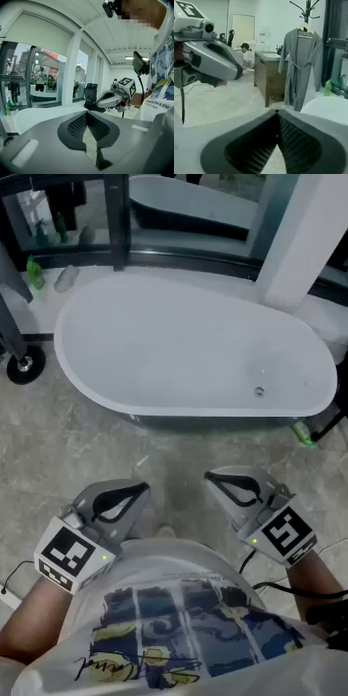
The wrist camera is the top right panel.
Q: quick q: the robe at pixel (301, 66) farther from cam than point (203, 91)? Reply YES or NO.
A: NO.
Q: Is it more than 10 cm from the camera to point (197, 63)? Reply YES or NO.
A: YES.
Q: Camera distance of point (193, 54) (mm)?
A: 172 mm.
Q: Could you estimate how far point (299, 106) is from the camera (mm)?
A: 1325 mm.
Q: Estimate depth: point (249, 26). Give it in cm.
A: 449.6 cm.
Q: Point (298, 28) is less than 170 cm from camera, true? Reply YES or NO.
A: YES.
